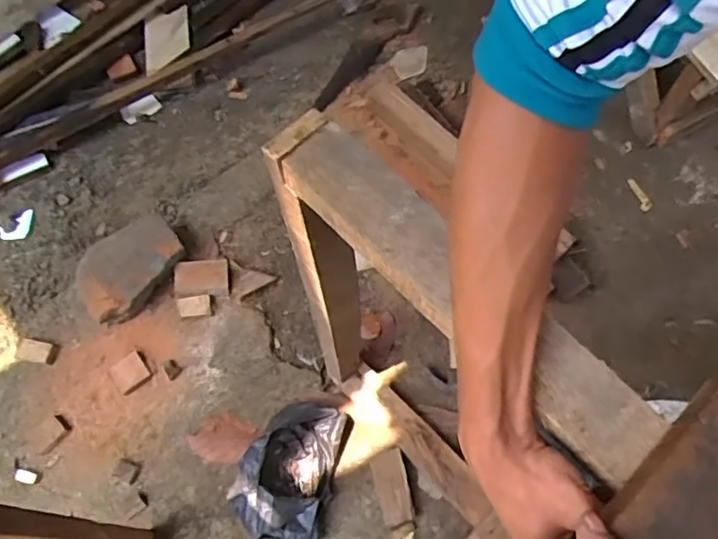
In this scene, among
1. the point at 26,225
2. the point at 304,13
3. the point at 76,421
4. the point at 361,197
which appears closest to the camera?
the point at 361,197

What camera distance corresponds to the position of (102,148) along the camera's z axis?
1.258 metres

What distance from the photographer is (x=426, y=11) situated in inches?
57.54

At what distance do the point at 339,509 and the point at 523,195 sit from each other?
83.4cm

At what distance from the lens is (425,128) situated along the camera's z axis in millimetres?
1213

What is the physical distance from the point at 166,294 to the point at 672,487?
0.949 m

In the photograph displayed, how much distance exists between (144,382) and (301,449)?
29.5cm

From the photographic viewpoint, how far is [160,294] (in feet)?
3.762

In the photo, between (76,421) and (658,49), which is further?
(76,421)

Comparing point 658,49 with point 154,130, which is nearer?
point 658,49

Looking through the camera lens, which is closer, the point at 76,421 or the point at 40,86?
the point at 76,421

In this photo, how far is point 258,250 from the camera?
122.1cm

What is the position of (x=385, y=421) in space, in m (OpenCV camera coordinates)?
(0.046, 0.258, 1.074)

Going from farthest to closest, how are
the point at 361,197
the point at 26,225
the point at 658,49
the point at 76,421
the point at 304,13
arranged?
the point at 304,13, the point at 26,225, the point at 76,421, the point at 361,197, the point at 658,49

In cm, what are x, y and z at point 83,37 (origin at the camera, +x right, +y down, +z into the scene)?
(-55.1, -46.5, 126.8)

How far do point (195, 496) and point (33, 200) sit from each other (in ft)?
2.117

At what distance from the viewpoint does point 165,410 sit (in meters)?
1.093

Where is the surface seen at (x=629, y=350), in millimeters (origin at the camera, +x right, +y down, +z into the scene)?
(510, 152, 1195)

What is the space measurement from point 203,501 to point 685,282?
3.235ft

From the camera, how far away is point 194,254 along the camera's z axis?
1.195 meters

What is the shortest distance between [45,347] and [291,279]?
44.9 cm

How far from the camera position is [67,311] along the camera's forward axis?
3.747 ft

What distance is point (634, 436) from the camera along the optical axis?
1.377 ft
